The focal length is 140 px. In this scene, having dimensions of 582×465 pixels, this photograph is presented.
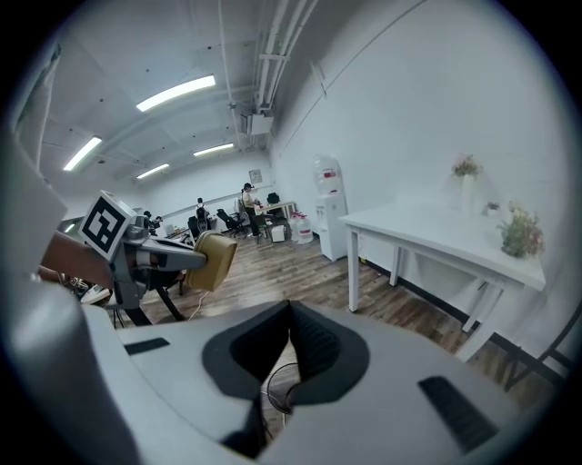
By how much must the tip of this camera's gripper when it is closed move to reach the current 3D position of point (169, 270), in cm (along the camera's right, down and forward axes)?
(-17.7, 0.4, 4.9)

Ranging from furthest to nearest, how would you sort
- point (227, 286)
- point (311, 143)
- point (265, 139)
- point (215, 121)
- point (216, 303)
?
point (265, 139) > point (215, 121) > point (311, 143) > point (227, 286) > point (216, 303)

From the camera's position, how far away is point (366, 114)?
2.992 ft

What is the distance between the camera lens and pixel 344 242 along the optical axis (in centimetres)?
175.9

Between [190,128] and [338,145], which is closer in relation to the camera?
[338,145]

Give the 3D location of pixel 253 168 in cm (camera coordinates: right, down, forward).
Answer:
(-164.2, -251.9, 502.9)

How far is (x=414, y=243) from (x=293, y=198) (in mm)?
3374

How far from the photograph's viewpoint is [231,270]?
2.083 metres

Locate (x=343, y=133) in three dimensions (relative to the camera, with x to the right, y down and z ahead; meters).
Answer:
(0.538, -1.089, 1.266)

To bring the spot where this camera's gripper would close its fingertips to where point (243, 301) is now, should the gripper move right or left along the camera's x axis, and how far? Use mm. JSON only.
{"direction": "left", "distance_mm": 542}

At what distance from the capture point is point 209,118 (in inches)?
103.21

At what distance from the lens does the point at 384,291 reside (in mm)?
1061

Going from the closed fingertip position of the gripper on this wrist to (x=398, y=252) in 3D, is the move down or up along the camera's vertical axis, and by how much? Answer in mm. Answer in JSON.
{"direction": "down", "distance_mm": 128}

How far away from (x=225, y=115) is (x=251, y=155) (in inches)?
83.53

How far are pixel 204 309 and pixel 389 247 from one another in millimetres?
2057

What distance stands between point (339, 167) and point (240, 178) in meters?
4.536

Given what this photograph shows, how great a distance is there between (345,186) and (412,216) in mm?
1097

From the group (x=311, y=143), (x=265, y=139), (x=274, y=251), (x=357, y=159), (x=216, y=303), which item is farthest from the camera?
(x=265, y=139)

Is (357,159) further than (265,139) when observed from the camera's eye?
No

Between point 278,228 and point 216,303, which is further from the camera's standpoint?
point 278,228

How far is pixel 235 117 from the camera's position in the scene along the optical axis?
103.73 inches

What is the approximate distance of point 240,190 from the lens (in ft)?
16.593

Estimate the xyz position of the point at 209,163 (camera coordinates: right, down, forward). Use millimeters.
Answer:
(-3273, -2649, 4444)

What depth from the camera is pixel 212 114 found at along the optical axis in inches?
99.14

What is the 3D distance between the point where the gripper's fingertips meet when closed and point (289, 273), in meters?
1.673

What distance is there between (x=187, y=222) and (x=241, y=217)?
2186 millimetres

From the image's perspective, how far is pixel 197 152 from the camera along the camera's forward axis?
3.212 m
